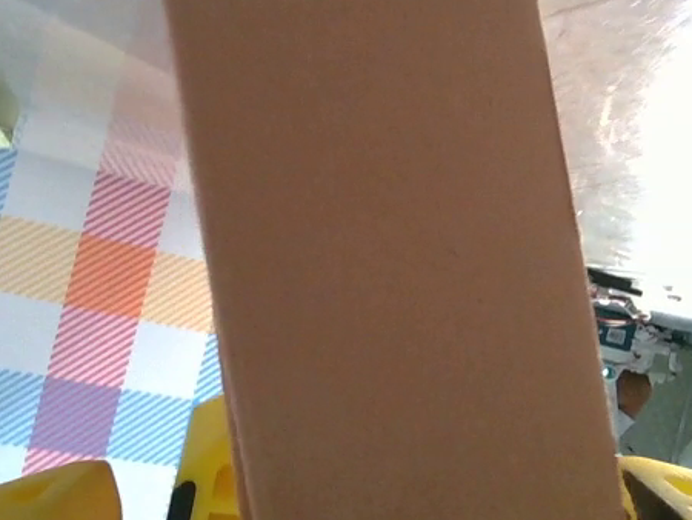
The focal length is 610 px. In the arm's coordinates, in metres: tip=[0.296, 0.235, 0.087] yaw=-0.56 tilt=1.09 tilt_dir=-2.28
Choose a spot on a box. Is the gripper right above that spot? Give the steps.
Box: pixel (385, 291)
Going straight down, the gripper lands at: (488, 16)
Error right in the image ≈ -0.006 m
Error up in the image ≈ 0.026 m (as if seen from straight overhead; perspective puts the point's pixel below the landing spot)
Image right, in the arm's axes = (cos(yaw), sin(yaw)) = (cos(-0.56), sin(-0.56)) = (0.847, -0.531)
Image up, in the arm's axes = (-sin(yaw), cos(yaw)) = (0.531, 0.847)
Move = error right × image right + error up × image up = -0.006 × (0.847, -0.531) + 0.026 × (0.531, 0.847) = (0.009, 0.025) m
Target = tip + move = (0.296, 0.235) + (0.009, 0.025) = (0.305, 0.260) m
Distance to move = √(0.009² + 0.025²) = 0.027 m
Lined up (within 0.02 m)? 0.027 ≥ 0.02, so no
